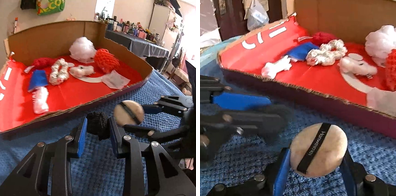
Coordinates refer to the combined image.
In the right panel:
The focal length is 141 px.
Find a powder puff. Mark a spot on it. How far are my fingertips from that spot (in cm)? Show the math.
Where the fingertips would meet: pixel (315, 154), depth ≈ 12.9 cm
Powder puff: pixel (318, 150), depth ≈ 10.3 cm
Forward = object depth - fingertip depth = 10.3 - 12.9 = -2.6 cm
Right of the fingertips ≈ 0.2 cm
Down from the fingertips ≈ -1.1 cm
Straight-line distance = √(forward² + right² + down²) = √((-2.6)² + 0.2² + (-1.1)²) = 2.8 cm
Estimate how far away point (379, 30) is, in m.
0.228
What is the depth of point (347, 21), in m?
0.281
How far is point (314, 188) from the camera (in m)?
0.111
